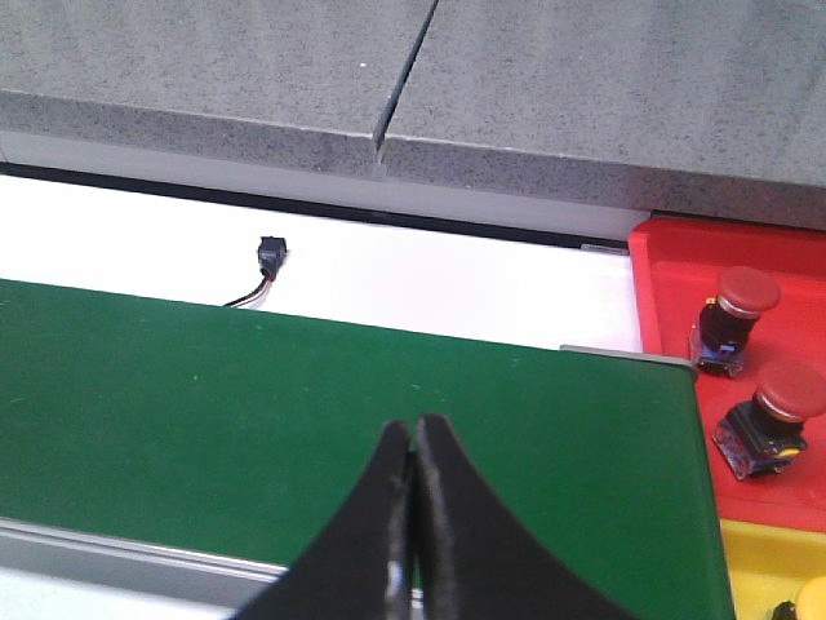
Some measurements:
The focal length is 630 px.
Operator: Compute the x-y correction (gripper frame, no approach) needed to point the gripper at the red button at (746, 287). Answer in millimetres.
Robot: right: 208, down: 66
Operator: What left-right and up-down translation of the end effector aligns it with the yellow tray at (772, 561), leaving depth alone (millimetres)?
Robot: right: 195, down: 189
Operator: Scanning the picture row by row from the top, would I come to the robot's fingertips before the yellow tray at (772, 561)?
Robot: yes
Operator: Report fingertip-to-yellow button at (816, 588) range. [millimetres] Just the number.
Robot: 332
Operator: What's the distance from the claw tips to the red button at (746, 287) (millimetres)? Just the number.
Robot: 359
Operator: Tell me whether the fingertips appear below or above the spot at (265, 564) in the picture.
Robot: above
